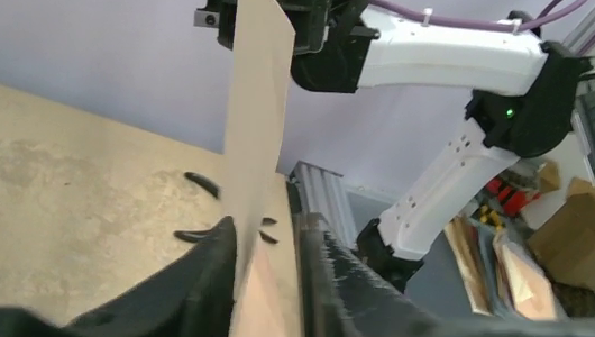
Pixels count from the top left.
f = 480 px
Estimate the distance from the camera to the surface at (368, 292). 88 mm.
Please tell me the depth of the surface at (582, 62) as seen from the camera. 453 mm.
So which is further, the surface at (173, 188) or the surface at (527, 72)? The surface at (173, 188).
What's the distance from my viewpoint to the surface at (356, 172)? 972 mm.
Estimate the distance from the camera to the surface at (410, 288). 818 mm.
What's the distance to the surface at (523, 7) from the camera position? 754 mm.
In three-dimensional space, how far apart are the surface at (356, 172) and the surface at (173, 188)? 389 mm.
